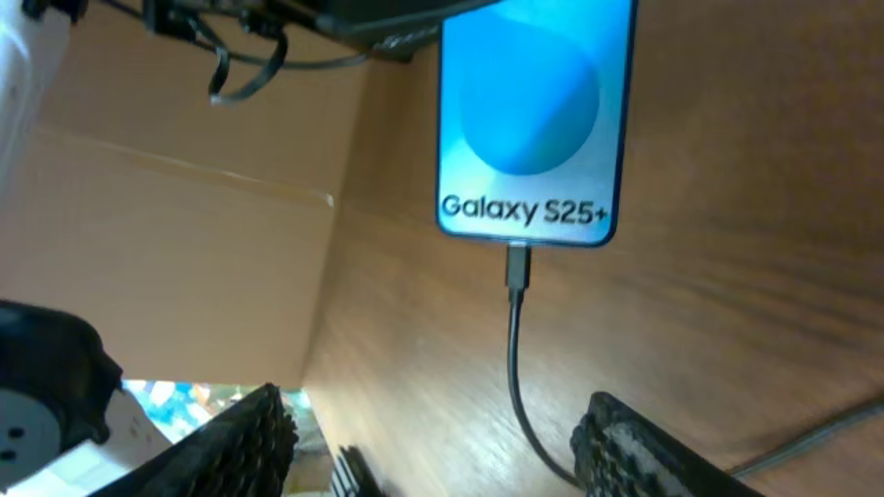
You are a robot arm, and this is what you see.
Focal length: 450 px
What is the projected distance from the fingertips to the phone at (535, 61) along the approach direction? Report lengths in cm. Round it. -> 11 centimeters in the pointing direction.
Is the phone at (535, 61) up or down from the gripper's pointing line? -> You'd move up.
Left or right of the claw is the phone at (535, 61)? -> Hmm, right.
